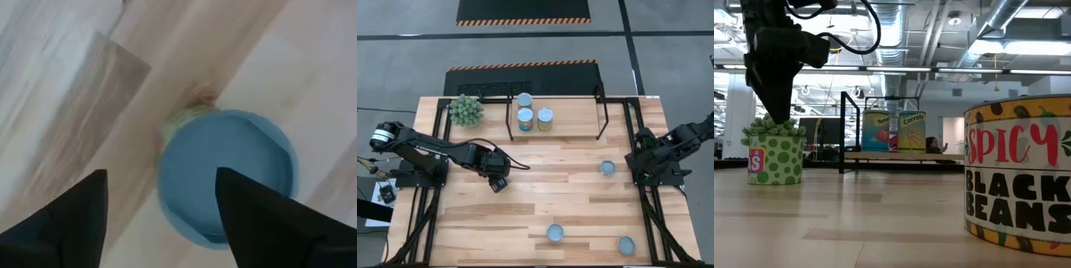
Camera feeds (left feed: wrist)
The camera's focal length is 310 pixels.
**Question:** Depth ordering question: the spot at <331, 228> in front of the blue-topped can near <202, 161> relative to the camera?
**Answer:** yes

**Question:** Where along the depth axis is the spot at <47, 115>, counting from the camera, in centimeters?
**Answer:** ~18.0 cm

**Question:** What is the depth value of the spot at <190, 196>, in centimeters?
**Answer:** ~14.6 cm

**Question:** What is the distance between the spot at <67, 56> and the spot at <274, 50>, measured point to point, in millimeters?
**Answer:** ~127 mm

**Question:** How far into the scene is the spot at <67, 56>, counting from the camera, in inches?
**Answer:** ~7.0 in

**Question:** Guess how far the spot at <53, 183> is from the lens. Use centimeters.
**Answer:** ~18.7 cm

